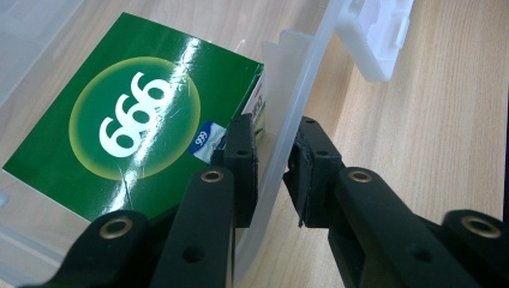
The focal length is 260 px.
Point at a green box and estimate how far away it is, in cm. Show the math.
Position in the image: (126, 135)
Edges: (72, 211), (195, 38)
Size in the image = sqrt((195 - 72)**2 + (211 - 38)**2) = 212 px
True size ~ 8.3 cm
Depth = focal length * true size / size in the image = 260 * 8.3 / 212 = 10.2 cm
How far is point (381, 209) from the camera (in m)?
0.060
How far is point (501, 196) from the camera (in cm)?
16.5
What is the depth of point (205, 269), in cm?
4.6
